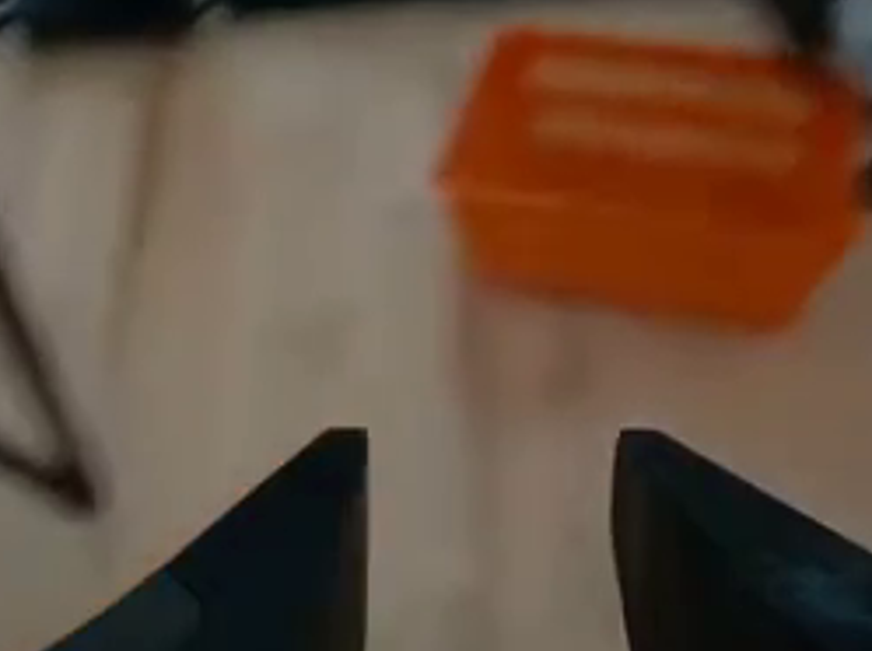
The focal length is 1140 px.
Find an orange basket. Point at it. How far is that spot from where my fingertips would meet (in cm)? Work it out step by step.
Where the fingertips would meet: at (508, 491), depth ≈ 11.0 cm
Orange basket: at (649, 180), depth ≈ 48.6 cm
Forward = object depth - fingertip depth = 48.6 - 11.0 = 37.6 cm
Right of the fingertips ≈ 9.6 cm
Down from the fingertips ≈ -6.8 cm
Total distance = √(forward² + right² + down²) = √(37.6² + 9.6² + (-6.8)²) = 39.4 cm
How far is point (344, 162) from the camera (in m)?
0.517
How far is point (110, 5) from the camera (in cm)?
59.3
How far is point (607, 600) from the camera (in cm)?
35.7
